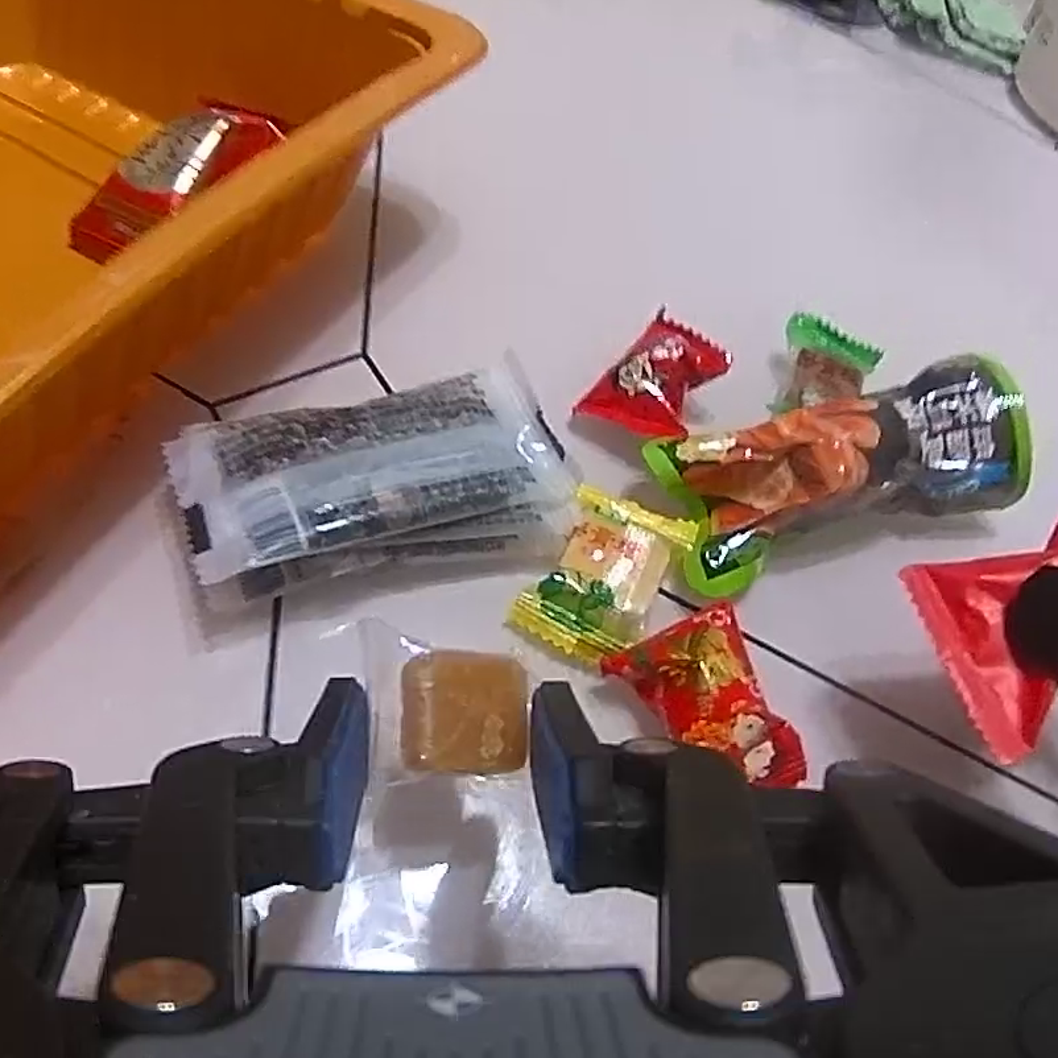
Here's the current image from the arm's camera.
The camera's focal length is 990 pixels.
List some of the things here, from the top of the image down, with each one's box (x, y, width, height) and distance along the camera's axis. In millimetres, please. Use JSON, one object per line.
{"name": "red candy wrapper", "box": [70, 104, 214, 159], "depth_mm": 255}
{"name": "red candy wrapper", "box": [574, 307, 157, 132], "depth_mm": 253}
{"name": "green snack package", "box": [772, 311, 109, 102], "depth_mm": 268}
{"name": "clear plastic snack packet", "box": [164, 363, 412, 223], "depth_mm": 209}
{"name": "red candy wrapper", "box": [602, 604, 204, 182], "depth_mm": 200}
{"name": "clear plastic snack packet", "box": [359, 619, 170, 162], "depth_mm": 148}

